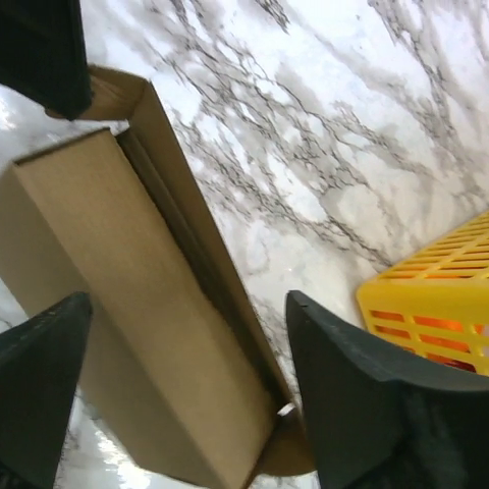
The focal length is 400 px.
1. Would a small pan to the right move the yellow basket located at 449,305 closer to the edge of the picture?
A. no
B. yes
A. no
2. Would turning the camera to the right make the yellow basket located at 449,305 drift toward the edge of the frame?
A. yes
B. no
B. no
